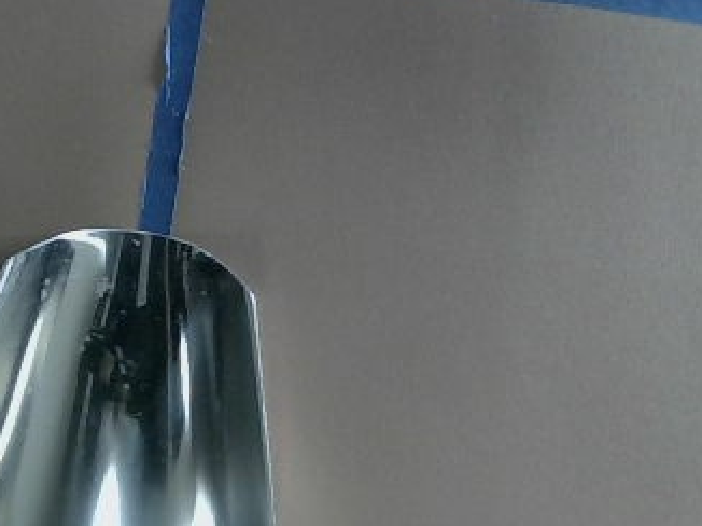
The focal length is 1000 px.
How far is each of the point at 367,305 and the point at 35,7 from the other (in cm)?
13.3

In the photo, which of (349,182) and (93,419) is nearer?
(93,419)

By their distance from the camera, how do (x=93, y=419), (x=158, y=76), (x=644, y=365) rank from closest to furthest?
(x=93, y=419)
(x=158, y=76)
(x=644, y=365)

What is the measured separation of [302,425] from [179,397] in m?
0.043

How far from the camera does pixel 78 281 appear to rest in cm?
27.9

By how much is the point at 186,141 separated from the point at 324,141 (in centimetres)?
4.1

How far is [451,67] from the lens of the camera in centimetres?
30.5

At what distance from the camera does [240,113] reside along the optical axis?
297mm

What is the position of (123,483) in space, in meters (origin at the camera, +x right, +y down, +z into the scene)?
(-0.063, 0.062, 0.271)

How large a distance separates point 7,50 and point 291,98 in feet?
0.281

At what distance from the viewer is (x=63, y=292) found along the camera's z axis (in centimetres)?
27.6

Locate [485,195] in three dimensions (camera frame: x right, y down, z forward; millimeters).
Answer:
(40, -20, 308)

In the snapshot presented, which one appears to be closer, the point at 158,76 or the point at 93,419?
the point at 93,419

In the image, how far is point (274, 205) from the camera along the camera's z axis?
0.300 meters

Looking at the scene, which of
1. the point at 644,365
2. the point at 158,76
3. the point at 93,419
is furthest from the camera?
the point at 644,365

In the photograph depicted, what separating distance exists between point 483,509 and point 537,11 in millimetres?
151

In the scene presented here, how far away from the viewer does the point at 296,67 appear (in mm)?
299

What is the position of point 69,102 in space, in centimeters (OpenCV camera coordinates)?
(-8.4, -4.8, 29.1)

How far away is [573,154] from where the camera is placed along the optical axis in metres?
0.311

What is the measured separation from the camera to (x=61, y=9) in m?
0.289

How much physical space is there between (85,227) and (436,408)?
0.393ft

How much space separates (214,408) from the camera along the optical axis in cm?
28.0

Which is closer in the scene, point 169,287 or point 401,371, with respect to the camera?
point 169,287
